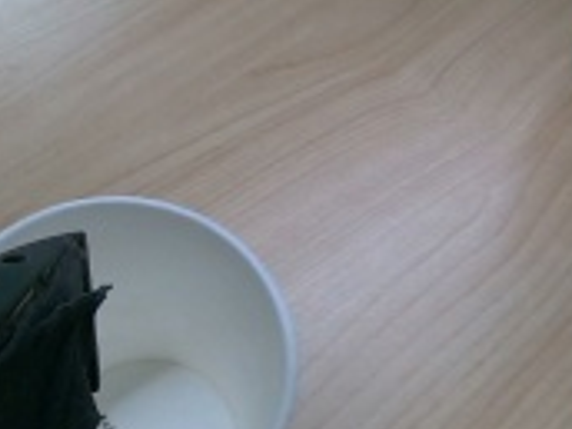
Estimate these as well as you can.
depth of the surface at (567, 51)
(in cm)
30.3 cm from the camera.
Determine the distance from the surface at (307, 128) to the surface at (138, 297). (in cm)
Best guess: 11.2 cm.
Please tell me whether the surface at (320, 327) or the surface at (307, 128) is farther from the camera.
The surface at (307, 128) is the farther one.
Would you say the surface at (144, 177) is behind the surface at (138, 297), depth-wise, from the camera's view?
yep
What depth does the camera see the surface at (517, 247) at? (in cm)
25.2 cm.
